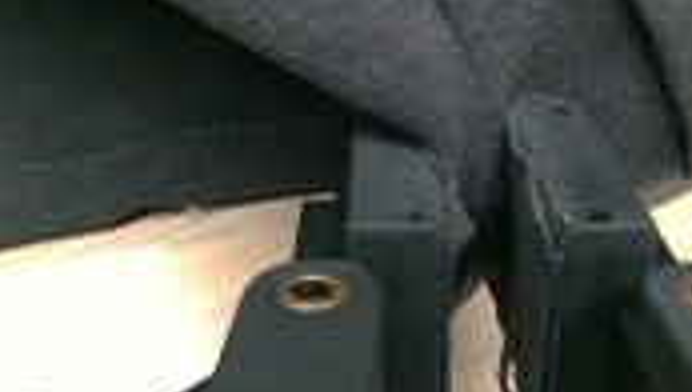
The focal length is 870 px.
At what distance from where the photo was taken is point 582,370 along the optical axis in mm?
83

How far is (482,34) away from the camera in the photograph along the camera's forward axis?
128 mm

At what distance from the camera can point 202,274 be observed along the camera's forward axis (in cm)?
14.0

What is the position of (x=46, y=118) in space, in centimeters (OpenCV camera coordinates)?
(-4.9, -1.3, 14.6)

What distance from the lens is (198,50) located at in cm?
14.9

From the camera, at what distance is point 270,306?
73 millimetres

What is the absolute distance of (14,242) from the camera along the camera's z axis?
14.2 cm

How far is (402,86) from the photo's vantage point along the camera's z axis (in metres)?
0.10

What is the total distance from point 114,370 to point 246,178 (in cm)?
3.5

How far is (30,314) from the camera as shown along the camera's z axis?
134 millimetres

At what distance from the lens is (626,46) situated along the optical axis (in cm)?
13.6

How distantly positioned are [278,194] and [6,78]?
0.05 metres

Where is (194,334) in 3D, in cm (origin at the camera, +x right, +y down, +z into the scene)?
(-2.2, 2.0, 13.3)

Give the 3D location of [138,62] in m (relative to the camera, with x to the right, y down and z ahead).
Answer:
(-0.035, -0.023, 0.149)
